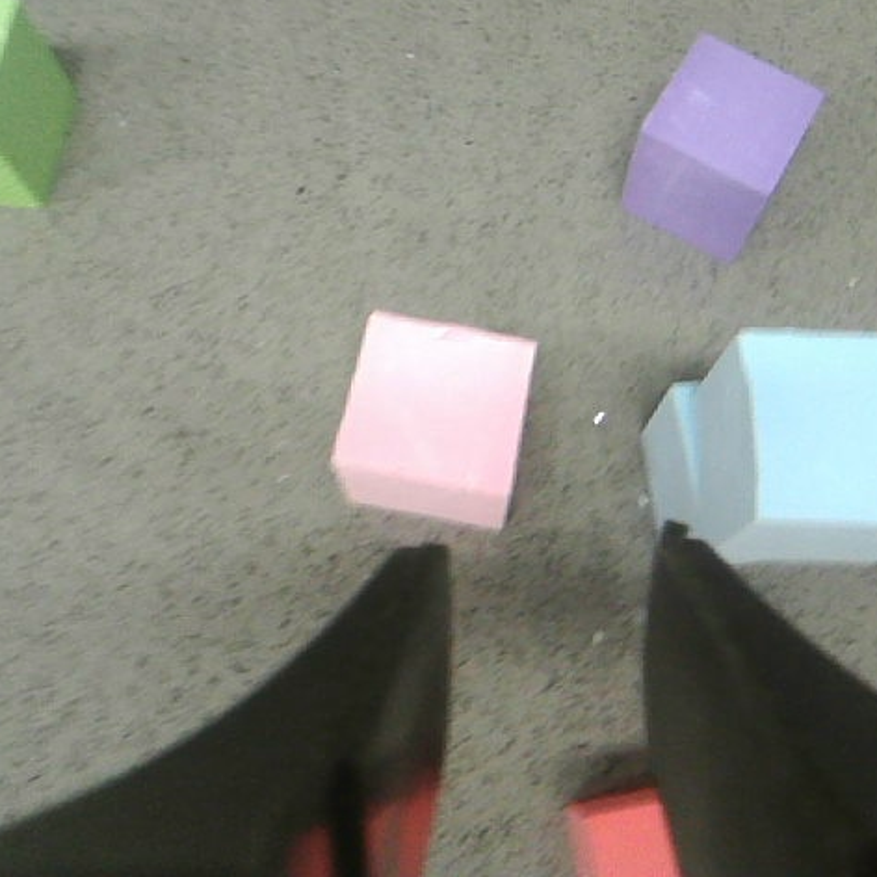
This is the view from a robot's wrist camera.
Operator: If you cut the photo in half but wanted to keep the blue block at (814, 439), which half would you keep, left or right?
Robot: right
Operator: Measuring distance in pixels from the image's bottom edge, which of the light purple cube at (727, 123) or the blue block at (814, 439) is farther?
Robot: the light purple cube
